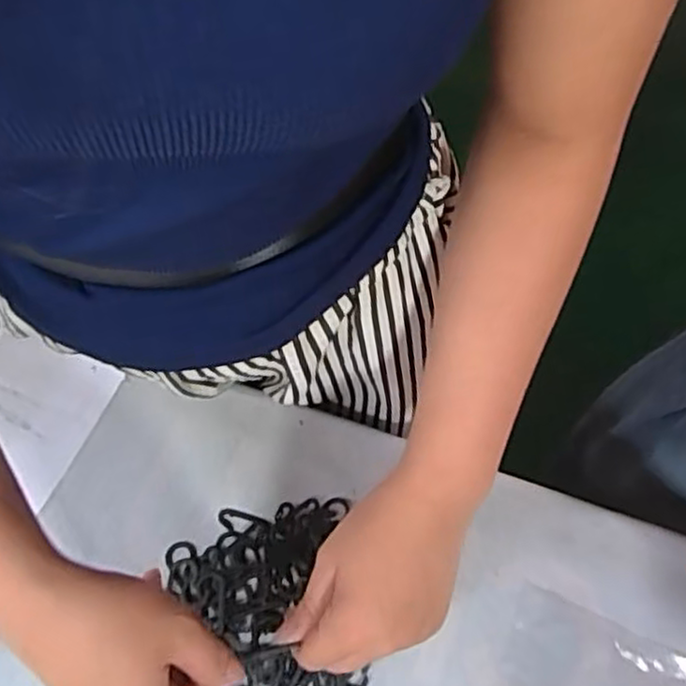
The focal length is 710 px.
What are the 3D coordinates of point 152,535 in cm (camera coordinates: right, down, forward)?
(-11.8, 12.0, 46.0)

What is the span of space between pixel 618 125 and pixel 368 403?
27.3 centimetres

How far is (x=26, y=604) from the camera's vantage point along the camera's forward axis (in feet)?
0.955

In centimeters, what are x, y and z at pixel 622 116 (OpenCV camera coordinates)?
(12.0, -9.7, 29.1)

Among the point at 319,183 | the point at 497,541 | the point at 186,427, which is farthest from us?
the point at 186,427

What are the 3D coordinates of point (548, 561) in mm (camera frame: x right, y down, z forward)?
(129, 137, 439)

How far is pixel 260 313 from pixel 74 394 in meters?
0.229

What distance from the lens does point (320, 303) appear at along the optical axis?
341 millimetres

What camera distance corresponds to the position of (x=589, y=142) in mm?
293

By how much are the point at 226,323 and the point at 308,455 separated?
0.553 ft

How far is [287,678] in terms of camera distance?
0.418 m

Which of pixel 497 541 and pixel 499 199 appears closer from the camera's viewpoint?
pixel 499 199

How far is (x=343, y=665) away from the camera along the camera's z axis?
356 millimetres

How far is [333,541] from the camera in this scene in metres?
0.359

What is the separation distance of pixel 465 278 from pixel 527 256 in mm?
32

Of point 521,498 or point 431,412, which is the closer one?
point 431,412

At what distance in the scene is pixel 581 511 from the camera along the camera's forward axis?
1.479 ft

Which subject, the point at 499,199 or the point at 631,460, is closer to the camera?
the point at 499,199

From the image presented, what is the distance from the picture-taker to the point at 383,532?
342mm

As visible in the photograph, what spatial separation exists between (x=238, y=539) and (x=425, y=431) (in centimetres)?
17.2

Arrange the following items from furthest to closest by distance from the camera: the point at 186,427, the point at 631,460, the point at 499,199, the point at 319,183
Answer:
the point at 631,460 → the point at 186,427 → the point at 499,199 → the point at 319,183

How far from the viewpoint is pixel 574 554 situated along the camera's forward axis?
0.441m

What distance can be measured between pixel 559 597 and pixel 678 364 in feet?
0.722
